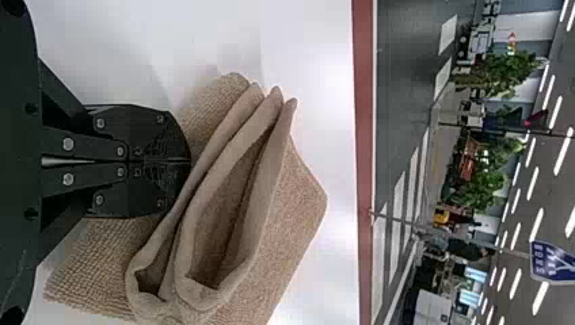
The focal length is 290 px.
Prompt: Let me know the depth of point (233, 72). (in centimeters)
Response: about 25.5 cm

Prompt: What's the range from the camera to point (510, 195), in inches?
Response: about 301.4 in

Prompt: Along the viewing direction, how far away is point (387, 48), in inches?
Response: about 113.0 in

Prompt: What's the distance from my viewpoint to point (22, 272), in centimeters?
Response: about 12.2 cm

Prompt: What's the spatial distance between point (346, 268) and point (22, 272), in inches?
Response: about 21.1 in

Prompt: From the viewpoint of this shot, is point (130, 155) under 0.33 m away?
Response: yes

